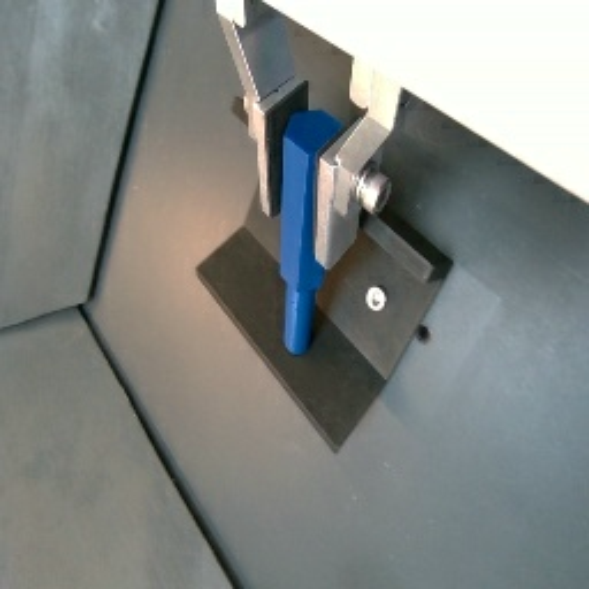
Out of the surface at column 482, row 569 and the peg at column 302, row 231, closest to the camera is the peg at column 302, row 231.
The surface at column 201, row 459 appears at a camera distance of 29.1 cm.
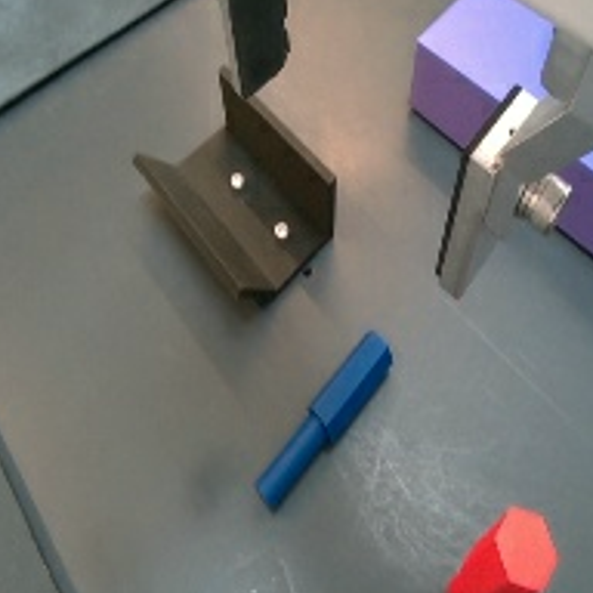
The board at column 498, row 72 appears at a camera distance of 34.1 cm.
